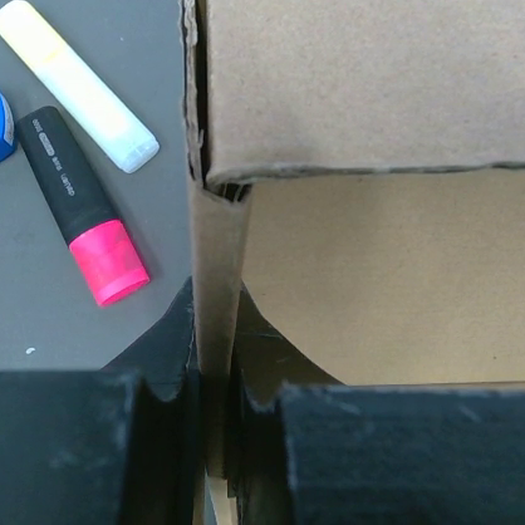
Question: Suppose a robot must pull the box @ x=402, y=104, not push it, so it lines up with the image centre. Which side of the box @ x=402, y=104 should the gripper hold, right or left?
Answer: left

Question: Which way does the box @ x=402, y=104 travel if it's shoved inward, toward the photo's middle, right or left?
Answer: left

